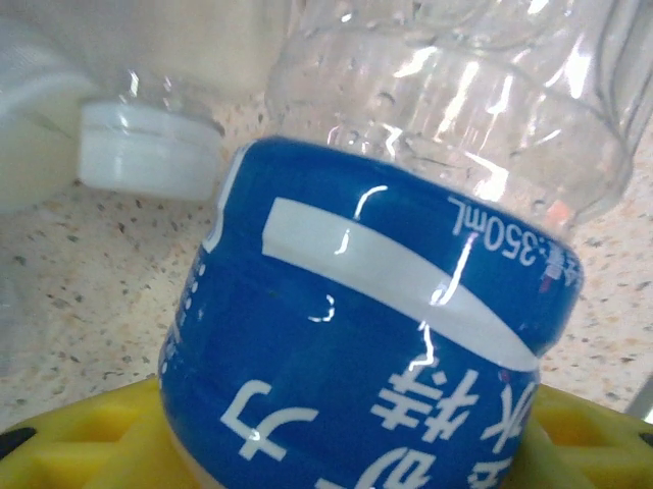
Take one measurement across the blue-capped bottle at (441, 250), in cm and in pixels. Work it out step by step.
Real size ≈ 5.8 cm
Edge pixels: (232, 164), (572, 305)
Size in the image = √((572 − 232)² + (305 − 164)²) = 368 px
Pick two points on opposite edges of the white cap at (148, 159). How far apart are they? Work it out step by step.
Real size ≈ 1.8 cm
Edge pixels: (144, 193), (156, 108)
Size in the image = √((156 − 144)² + (193 − 108)²) = 86 px
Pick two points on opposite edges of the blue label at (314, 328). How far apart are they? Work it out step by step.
Real size ≈ 5.7 cm
Edge pixels: (189, 278), (528, 413)
Size in the image = √((528 − 189)² + (413 − 278)²) = 365 px
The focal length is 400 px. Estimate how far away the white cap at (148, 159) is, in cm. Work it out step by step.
Depth = focal length × real size / size in the image = 400 × 1.8 / 86 = 8.4 cm
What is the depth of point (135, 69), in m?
0.122
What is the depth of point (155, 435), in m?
0.063
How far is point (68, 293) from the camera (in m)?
0.123
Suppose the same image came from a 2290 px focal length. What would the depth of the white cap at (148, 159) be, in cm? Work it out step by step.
Depth = focal length × real size / size in the image = 2290 × 1.8 / 86 = 47.9 cm
